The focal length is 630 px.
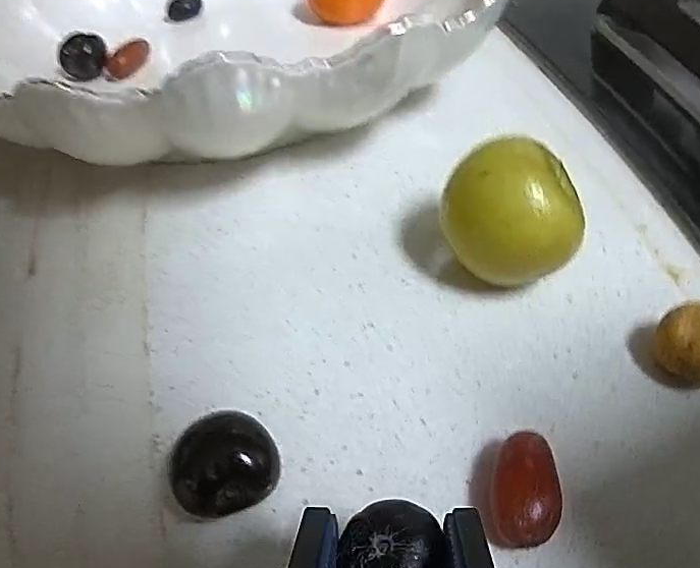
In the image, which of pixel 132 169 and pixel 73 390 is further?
pixel 132 169

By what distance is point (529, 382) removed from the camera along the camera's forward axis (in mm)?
184

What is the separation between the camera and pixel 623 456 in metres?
0.165

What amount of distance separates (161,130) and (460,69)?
172 millimetres

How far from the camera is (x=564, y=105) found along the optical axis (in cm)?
29.2

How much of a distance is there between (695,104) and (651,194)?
76 mm

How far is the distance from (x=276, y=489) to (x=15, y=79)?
251 mm

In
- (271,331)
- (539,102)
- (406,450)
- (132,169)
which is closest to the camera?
(406,450)

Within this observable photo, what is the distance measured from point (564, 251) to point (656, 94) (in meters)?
0.174

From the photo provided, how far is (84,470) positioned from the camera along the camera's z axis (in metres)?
0.169

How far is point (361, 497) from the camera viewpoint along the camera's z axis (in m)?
0.162

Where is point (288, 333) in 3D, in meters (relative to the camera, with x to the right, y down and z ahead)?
(-0.020, 0.016, 0.200)

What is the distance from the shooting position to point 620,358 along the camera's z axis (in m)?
0.189

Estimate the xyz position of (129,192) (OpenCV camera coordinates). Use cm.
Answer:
(-9.4, -4.0, 25.5)

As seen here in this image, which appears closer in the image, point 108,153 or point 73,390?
point 73,390

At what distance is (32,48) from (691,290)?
1.127 ft

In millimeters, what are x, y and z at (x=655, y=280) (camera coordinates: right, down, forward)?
(112, -4, 211)

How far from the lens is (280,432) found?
0.578 ft

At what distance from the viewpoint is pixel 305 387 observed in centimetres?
18.6

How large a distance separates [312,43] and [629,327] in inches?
8.80

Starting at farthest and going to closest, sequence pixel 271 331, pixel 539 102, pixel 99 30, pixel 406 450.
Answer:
1. pixel 99 30
2. pixel 539 102
3. pixel 271 331
4. pixel 406 450

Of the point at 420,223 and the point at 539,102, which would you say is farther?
the point at 539,102

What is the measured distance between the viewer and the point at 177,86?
18.5cm
